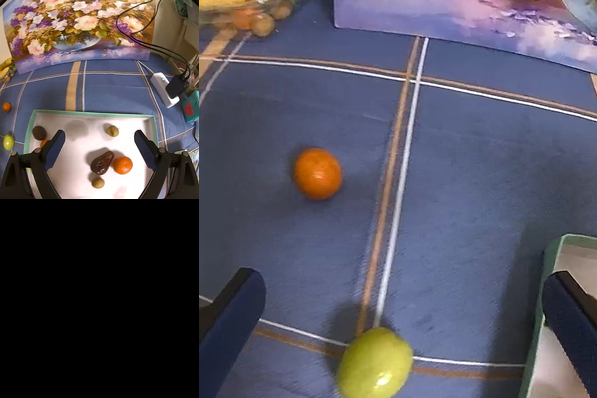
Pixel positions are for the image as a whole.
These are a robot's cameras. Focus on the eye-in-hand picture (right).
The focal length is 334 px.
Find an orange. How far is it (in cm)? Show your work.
Position in the image: (317, 172)
Endpoints: (317, 147), (317, 200)
Apparent span = 200 − 147 = 53 px
Real span ≈ 3.6 cm
Depth = focal length × real span / apparent span = 334 × 3.6 / 53 = 22.7 cm
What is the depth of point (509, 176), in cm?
24.9
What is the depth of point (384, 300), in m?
0.205
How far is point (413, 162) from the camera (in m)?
0.252
